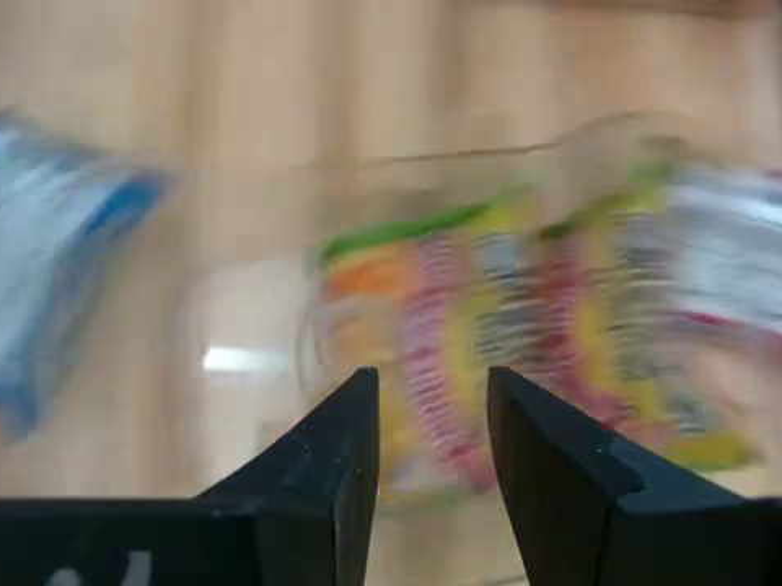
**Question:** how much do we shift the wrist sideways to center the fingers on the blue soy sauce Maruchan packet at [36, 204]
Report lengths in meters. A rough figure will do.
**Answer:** Left: 0.17 meters

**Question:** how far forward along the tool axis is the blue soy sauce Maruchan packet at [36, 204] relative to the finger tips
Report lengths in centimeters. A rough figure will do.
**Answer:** 15 centimeters

